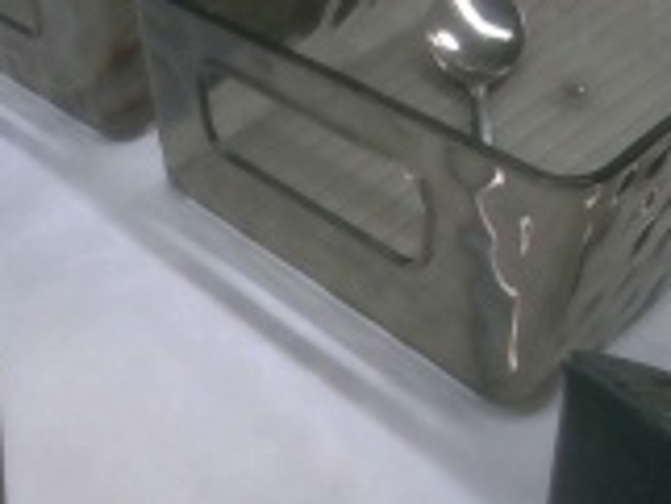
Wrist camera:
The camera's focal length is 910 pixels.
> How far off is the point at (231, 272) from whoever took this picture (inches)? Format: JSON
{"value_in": 11.0}
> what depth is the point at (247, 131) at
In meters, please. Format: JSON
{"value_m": 0.262}
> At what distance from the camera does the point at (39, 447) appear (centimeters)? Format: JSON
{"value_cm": 23.0}
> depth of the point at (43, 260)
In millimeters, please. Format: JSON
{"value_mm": 284}
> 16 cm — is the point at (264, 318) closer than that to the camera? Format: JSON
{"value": false}
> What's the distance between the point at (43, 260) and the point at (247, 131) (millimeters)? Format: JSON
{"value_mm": 81}
